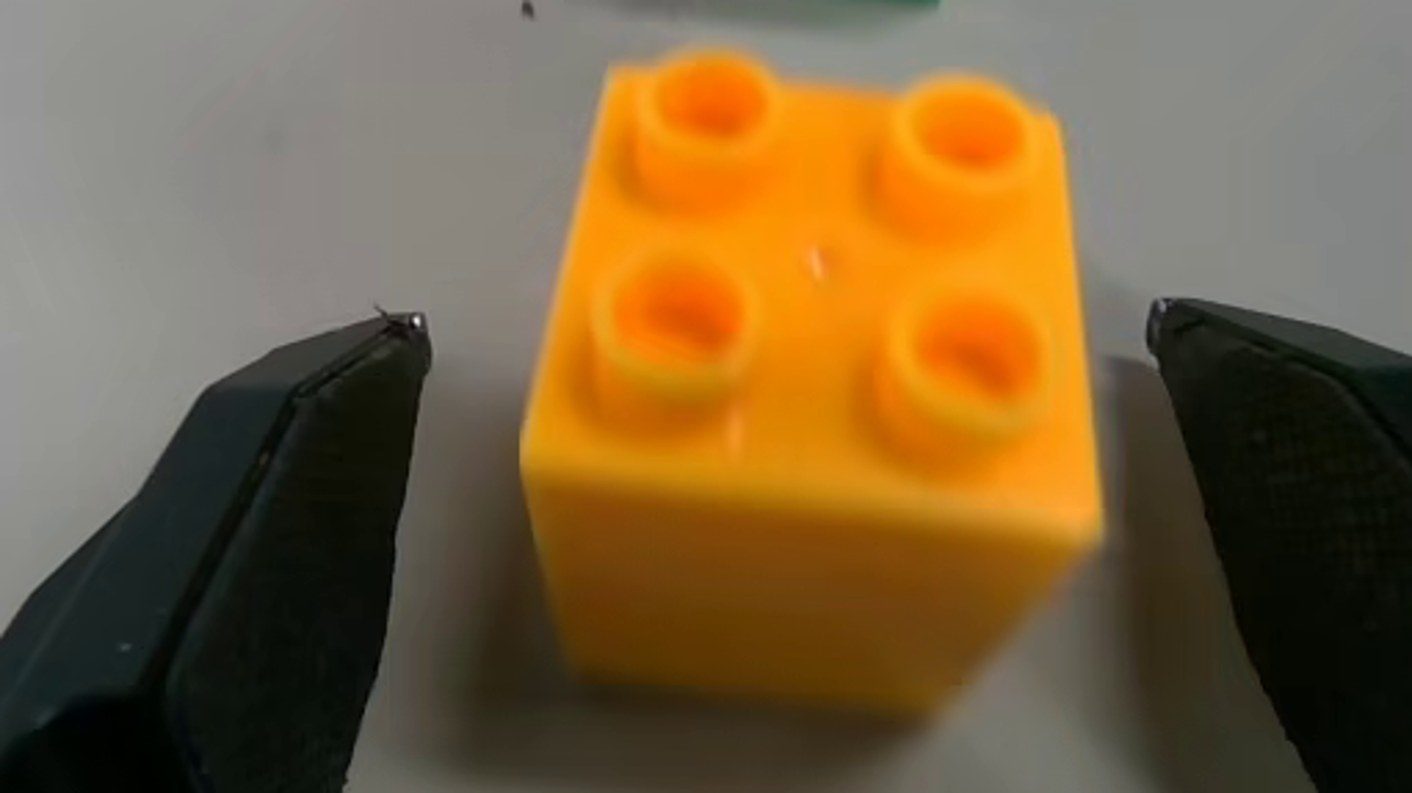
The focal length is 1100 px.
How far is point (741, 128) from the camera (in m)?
0.078
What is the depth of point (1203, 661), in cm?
9.3
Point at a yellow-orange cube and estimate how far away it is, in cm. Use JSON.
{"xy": [811, 440], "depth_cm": 6.4}
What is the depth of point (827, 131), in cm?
7.8
